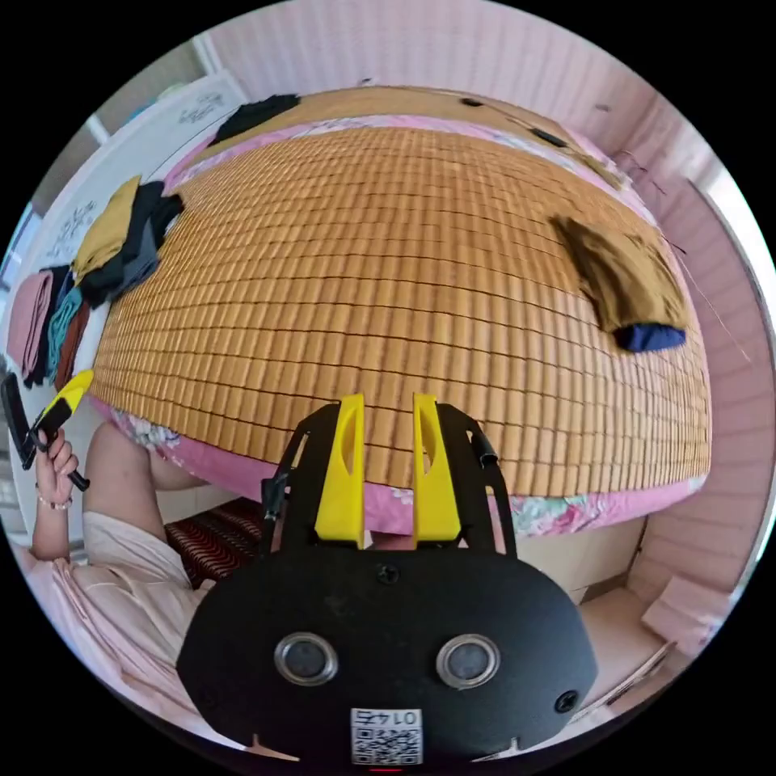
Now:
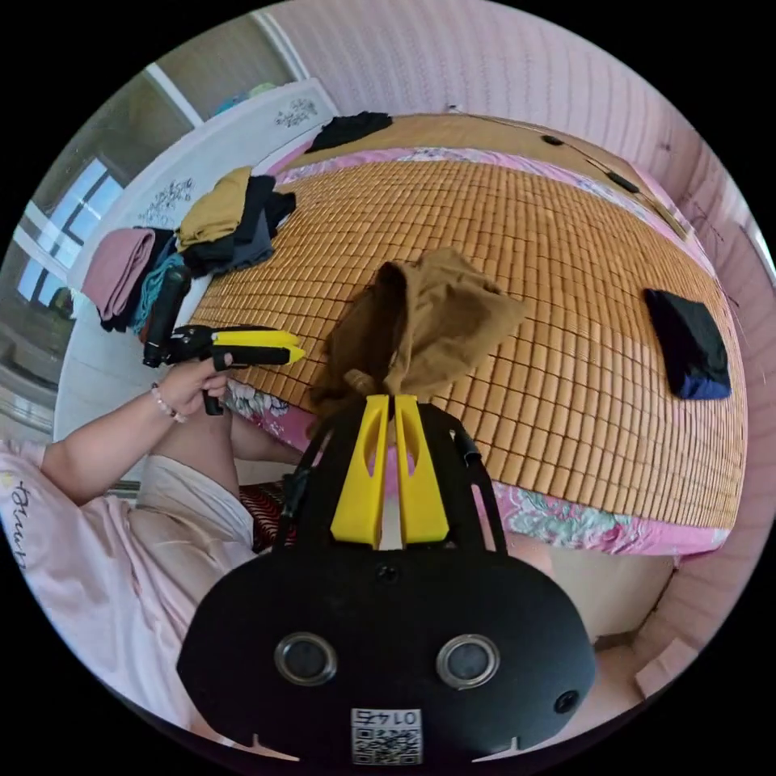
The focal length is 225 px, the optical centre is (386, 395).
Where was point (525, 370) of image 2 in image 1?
[424, 348]
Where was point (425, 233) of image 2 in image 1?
[308, 206]
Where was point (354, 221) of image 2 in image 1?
[235, 210]
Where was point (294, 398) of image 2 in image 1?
[181, 427]
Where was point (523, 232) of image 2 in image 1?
[422, 188]
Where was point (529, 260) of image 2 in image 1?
[427, 217]
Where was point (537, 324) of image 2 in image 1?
[437, 289]
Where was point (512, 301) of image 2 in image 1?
[403, 266]
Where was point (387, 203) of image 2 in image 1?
[272, 183]
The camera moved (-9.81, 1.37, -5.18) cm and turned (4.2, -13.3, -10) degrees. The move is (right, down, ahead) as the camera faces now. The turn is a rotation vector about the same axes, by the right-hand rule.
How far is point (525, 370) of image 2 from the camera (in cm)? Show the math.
In image 1: (424, 348)
Lens distortion: too large to triangulate
Depth by eye ≈ 31.1 cm
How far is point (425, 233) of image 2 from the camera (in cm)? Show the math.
In image 1: (308, 206)
Lens distortion: too large to triangulate
Depth by eye ≈ 42.8 cm
